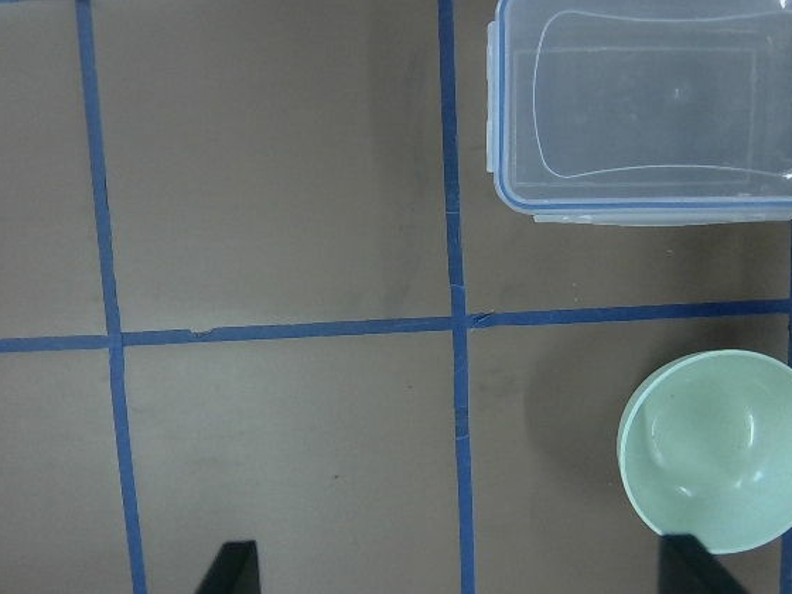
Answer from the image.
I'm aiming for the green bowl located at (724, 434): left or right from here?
Right

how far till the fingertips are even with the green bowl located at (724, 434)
0.303 m

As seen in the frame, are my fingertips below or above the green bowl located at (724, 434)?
Below

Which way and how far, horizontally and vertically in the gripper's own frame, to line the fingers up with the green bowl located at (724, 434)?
0.214 m to the right / 0.061 m down

